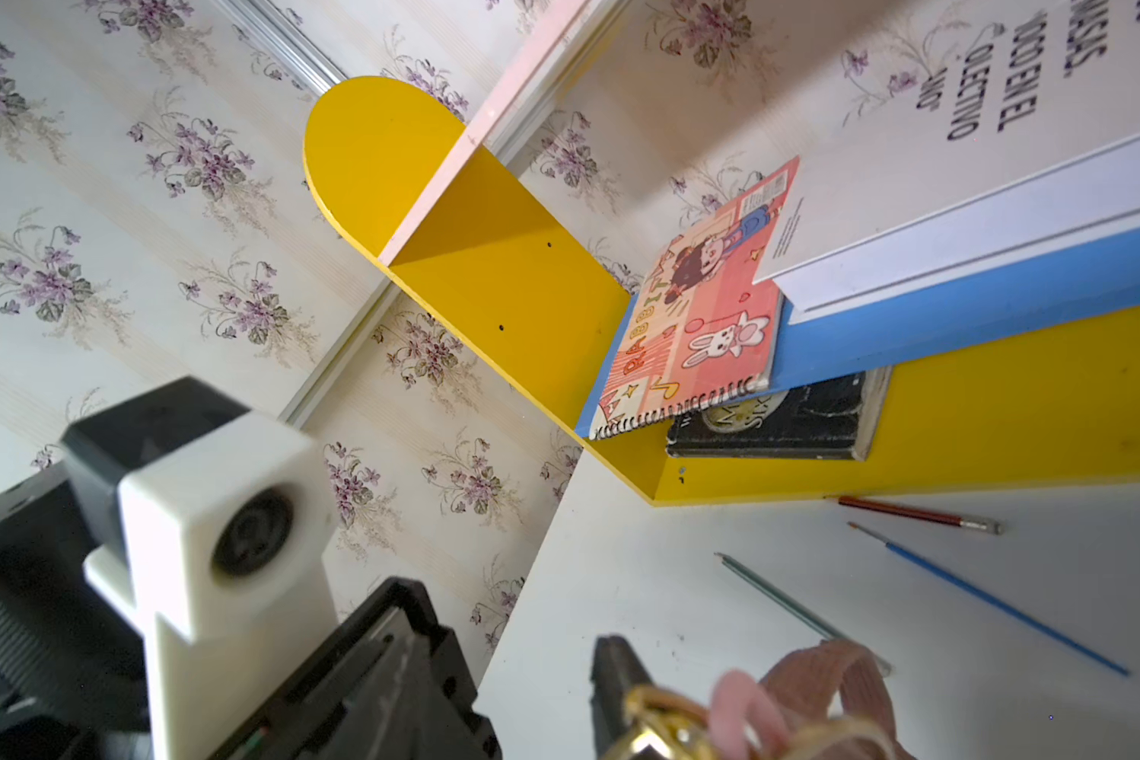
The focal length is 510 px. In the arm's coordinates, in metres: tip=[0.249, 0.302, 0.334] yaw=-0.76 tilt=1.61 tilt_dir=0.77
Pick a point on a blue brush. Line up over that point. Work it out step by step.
Blue brush: pixel (998, 604)
Spot straight below the gripper: below the image
Error right in the image ~ 0.078 m
Error up in the image ~ 0.166 m
Image right, in the arm's axes = (cos(yaw), sin(yaw)) = (cos(-0.76), sin(-0.76)) = (0.725, -0.689)
Image up, in the arm's axes = (-sin(yaw), cos(yaw)) = (0.689, 0.725)
Move = error right * image right + error up * image up = 0.078 * (0.725, -0.689) + 0.166 * (0.689, 0.725) = (0.171, 0.067) m
Goal = tip + move = (0.249, 0.302) + (0.171, 0.067) = (0.420, 0.369) m
Length of the move = sqrt(0.171**2 + 0.067**2) = 0.184 m
Lined up before the move (within 0.02 m)? 0.184 >= 0.02, so no
